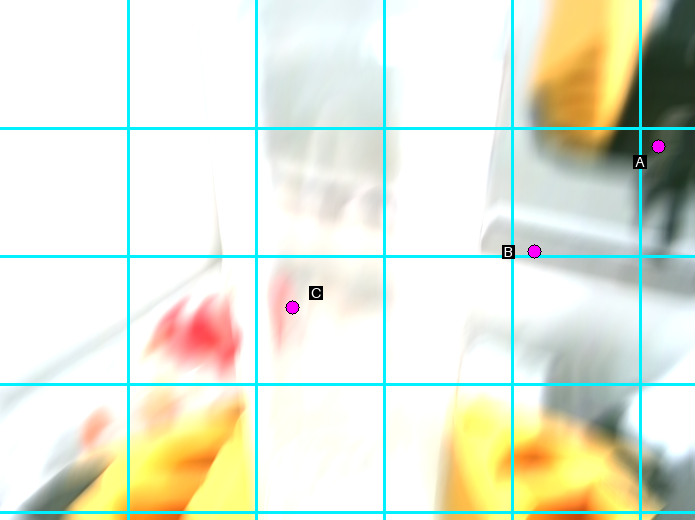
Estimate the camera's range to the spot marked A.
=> 0.168 m
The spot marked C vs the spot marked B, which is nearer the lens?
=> the spot marked C
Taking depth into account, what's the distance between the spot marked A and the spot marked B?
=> 0.652 m
